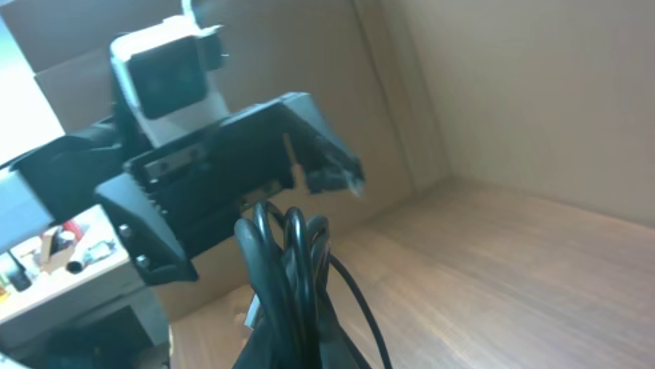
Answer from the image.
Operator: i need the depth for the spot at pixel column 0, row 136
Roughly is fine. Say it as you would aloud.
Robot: one thousand nine hundred thirty-three millimetres
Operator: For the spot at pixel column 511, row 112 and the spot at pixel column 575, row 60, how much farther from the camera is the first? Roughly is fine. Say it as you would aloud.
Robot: one hundred sixty-six millimetres
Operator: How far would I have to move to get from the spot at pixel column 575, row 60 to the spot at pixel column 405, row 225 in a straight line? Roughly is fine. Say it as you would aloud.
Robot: four hundred sixty-one millimetres
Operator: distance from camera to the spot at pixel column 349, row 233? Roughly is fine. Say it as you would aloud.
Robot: one thousand forty-five millimetres
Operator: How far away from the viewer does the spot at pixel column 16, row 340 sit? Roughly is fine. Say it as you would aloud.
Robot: two thousand seventeen millimetres
